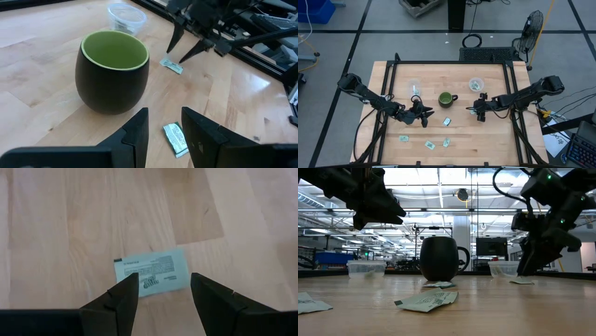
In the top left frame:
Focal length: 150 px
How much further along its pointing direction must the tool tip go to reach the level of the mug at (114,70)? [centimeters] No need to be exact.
7
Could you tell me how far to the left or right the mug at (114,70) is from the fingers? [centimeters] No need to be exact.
5 to the left
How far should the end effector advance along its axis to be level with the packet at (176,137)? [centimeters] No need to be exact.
11
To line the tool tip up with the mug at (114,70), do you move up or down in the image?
up
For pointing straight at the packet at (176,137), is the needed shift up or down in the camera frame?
down
